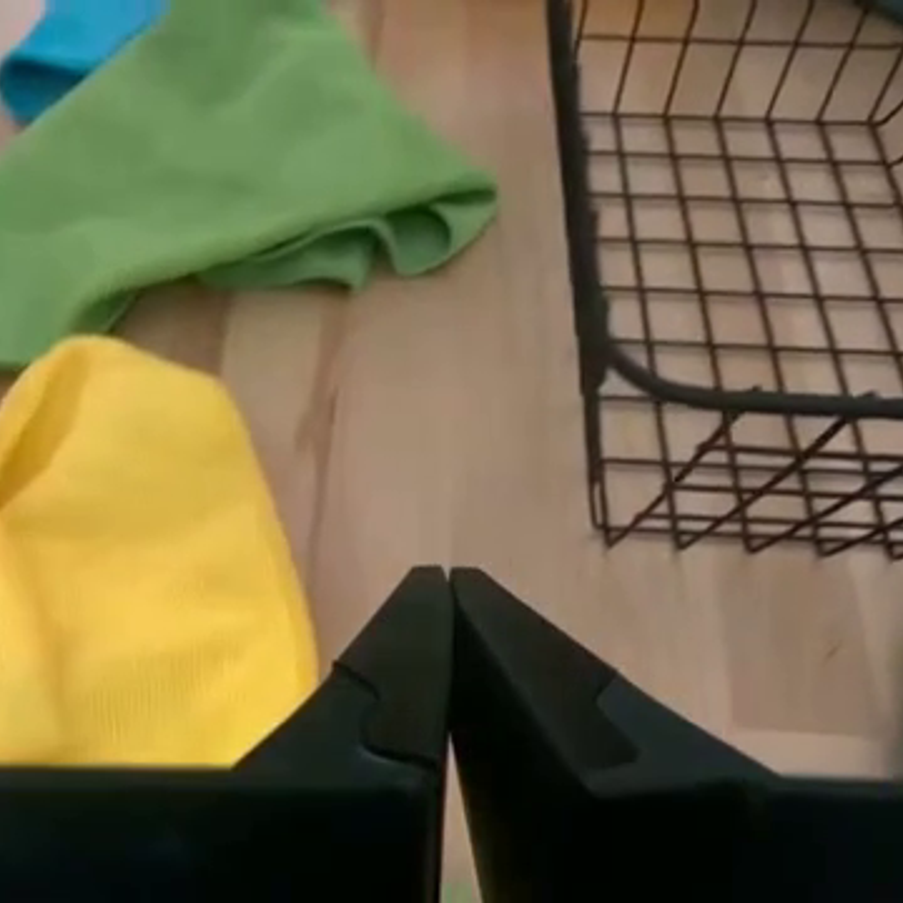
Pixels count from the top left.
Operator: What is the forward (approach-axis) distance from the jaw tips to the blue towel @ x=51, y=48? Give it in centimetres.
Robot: around 34.3 centimetres
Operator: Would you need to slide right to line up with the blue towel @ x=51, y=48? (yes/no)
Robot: no
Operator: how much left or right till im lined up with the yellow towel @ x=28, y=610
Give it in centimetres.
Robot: 11.0 centimetres left
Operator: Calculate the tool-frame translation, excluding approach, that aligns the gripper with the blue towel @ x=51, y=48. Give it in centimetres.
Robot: 17.0 centimetres left; 10.3 centimetres up
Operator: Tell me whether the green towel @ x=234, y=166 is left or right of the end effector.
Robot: left
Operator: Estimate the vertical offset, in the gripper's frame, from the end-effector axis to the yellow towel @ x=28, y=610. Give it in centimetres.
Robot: 6.8 centimetres down
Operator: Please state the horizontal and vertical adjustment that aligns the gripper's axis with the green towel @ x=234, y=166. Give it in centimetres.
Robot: 7.0 centimetres left; 4.9 centimetres up
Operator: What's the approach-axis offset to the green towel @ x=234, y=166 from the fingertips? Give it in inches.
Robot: around 10.3 inches
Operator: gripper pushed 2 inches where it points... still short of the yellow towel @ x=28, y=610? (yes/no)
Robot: yes
